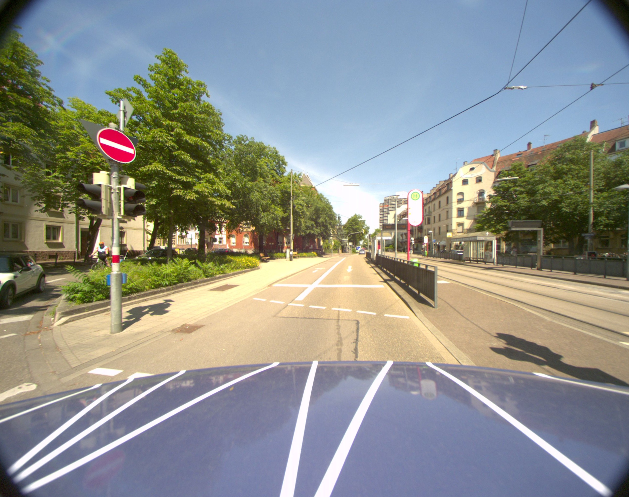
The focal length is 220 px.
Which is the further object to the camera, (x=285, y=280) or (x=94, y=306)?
(x=285, y=280)

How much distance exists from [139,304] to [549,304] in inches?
511

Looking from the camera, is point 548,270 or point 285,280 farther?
point 548,270

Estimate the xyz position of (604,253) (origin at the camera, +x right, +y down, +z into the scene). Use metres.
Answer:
(43.20, 0.45, 32.99)

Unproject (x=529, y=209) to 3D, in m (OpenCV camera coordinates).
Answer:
(24.40, -4.70, 25.17)

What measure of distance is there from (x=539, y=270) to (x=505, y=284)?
17.4 ft

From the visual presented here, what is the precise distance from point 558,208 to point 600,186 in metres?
5.27

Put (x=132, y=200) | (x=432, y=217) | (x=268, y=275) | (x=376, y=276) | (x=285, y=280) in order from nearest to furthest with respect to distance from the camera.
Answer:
(x=132, y=200) → (x=285, y=280) → (x=268, y=275) → (x=376, y=276) → (x=432, y=217)

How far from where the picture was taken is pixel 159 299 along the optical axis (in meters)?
7.07

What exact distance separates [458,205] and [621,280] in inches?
1775

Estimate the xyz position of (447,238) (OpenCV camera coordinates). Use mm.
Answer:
(31753, -2944, 53236)

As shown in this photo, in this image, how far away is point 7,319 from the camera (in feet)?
17.8

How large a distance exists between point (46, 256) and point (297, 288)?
87.1ft

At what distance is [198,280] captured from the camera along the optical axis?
9.58m

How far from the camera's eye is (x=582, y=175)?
81.4 feet

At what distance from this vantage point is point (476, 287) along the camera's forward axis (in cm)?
1058

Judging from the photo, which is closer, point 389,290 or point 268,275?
point 389,290

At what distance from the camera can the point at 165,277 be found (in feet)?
25.1

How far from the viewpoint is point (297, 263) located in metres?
22.1

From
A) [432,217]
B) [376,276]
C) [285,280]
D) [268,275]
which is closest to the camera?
[285,280]

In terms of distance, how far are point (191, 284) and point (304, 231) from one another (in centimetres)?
2695

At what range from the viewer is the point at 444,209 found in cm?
5495

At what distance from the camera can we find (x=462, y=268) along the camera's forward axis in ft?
66.4
